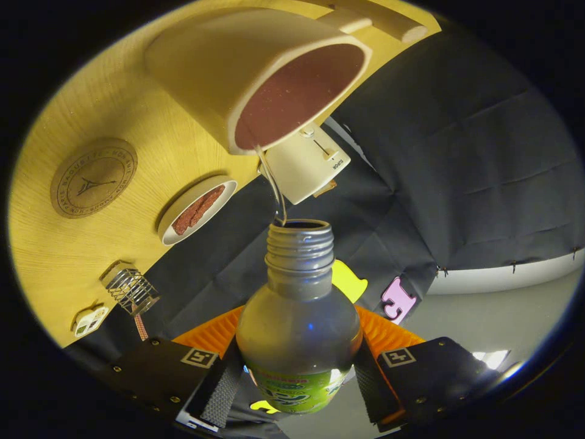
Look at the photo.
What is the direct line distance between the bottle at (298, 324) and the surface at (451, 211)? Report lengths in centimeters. 122.1 cm
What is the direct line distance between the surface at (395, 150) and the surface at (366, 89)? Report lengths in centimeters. 37.5 cm
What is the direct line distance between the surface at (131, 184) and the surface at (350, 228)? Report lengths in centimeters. 83.8 cm
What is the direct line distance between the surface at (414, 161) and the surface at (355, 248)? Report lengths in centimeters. 58.5 cm
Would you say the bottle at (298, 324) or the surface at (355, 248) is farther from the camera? the surface at (355, 248)
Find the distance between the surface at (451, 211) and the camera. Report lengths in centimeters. 88.3 cm
